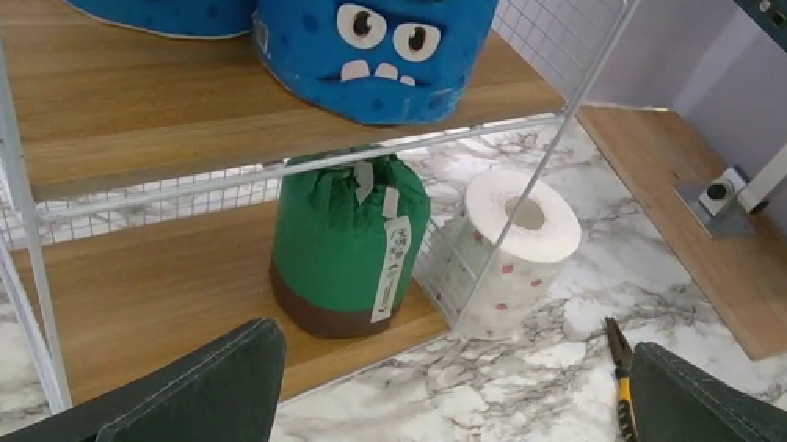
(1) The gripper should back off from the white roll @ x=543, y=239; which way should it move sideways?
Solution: Left.
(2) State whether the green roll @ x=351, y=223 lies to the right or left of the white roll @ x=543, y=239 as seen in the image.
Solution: Left.
